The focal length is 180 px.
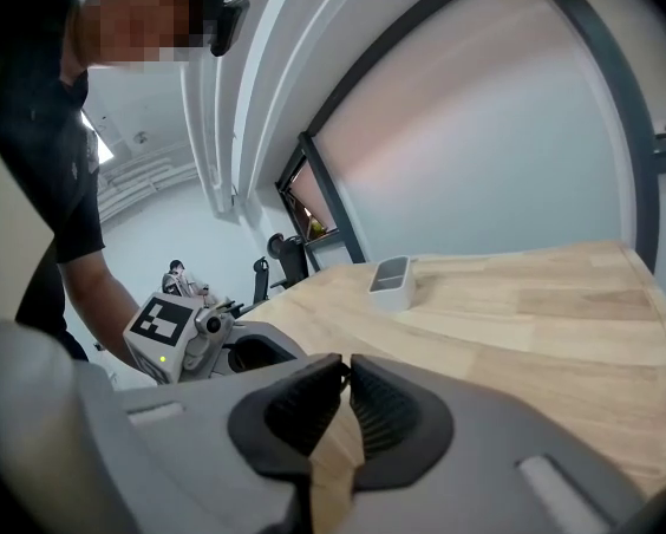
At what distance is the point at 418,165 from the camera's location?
79.5 centimetres

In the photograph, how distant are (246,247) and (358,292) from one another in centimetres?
265.7

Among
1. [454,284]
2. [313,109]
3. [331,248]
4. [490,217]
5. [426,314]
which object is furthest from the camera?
[331,248]

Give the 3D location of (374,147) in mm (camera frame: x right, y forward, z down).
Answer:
(245, 938, -729)

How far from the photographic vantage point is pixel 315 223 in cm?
226.5

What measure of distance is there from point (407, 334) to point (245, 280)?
2.88 metres

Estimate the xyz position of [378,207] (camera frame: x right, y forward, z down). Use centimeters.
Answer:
(30.8, 115.5, -41.0)

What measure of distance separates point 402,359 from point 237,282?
2.92 m

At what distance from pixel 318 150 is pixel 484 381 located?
64.98 inches

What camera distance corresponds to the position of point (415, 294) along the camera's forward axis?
1.379 ft

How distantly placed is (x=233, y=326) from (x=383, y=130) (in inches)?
44.60

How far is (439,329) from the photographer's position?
0.910 ft

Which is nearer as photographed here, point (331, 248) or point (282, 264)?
point (282, 264)

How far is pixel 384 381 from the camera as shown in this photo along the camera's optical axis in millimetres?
79

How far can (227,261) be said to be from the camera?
103.22 inches

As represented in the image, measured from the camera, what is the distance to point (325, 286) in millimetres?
845

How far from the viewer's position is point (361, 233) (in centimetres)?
142.7

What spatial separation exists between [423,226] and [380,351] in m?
0.88

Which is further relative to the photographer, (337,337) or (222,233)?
(222,233)

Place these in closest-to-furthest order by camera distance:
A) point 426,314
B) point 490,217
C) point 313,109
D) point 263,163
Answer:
point 426,314 < point 490,217 < point 313,109 < point 263,163

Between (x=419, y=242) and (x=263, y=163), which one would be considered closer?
(x=419, y=242)

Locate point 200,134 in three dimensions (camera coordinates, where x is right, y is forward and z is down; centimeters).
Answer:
(-97.4, 94.5, -95.0)

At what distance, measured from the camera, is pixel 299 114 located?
1.00m
